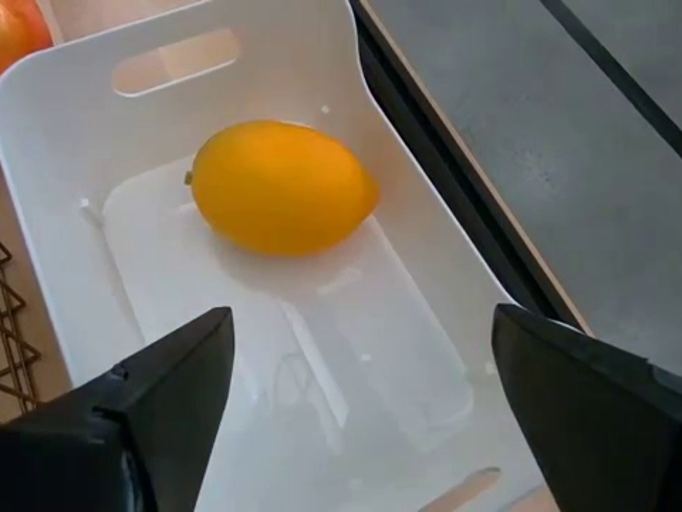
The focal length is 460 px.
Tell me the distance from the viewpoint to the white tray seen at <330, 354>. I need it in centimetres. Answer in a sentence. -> From the viewpoint of this photo, the white tray seen at <330, 354> is 20.8 cm away.
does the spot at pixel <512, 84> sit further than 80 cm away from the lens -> Yes.
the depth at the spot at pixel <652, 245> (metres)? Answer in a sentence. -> The spot at pixel <652, 245> lies at roughly 1.320 m from the camera.
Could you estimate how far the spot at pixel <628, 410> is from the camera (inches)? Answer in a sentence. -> The z-distance from the camera to the spot at pixel <628, 410> is 2.7 in.
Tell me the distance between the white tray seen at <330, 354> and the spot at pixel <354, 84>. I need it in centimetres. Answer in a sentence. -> As the crow flies, the white tray seen at <330, 354> to the spot at pixel <354, 84> is 12.0 cm.
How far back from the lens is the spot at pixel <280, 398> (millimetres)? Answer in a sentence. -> The spot at pixel <280, 398> has a depth from the camera of 198 mm.
